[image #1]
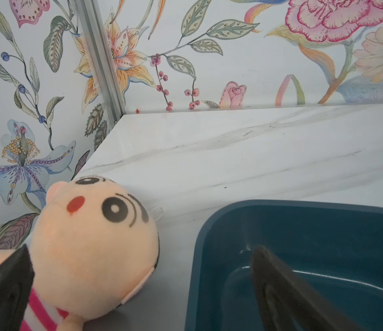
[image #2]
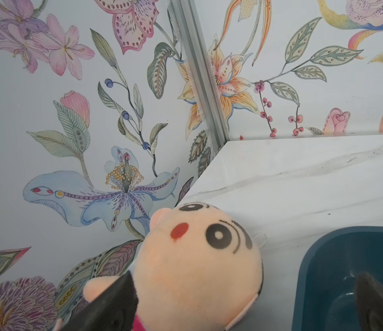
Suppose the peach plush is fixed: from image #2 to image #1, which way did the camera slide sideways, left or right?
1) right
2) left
1)

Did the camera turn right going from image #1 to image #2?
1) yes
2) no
2)

